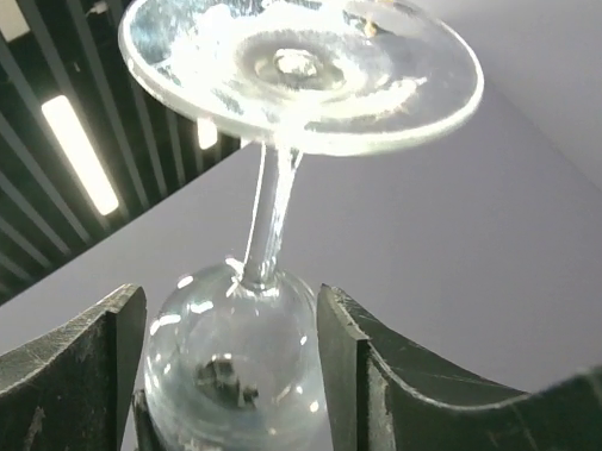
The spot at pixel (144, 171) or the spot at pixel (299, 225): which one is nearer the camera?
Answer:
I'd say the spot at pixel (299, 225).
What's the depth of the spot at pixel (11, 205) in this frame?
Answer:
It's about 2.52m away.
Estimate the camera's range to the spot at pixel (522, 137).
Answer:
It's about 0.77m away.
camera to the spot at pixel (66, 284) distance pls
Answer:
Approximately 0.68m.
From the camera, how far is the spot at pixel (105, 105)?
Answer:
Depth: 2.36m.
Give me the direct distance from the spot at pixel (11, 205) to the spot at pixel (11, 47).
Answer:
roughly 1.05m
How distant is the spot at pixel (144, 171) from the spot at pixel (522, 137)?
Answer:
My estimate is 2.68m.
